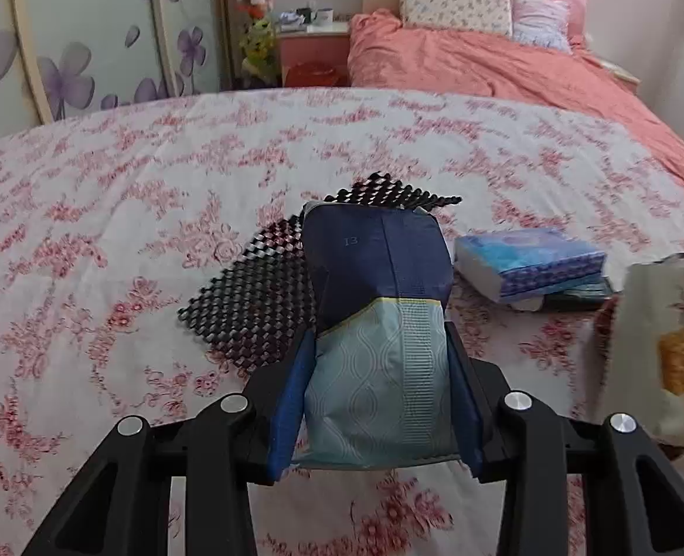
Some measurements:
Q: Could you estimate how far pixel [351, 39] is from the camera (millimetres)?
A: 1555mm
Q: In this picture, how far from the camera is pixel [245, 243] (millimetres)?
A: 215mm
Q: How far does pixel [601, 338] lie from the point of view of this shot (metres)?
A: 0.162m
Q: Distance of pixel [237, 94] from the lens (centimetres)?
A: 37.3cm
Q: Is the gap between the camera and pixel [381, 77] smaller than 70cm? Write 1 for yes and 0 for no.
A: 0
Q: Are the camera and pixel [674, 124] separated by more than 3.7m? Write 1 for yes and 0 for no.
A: 0
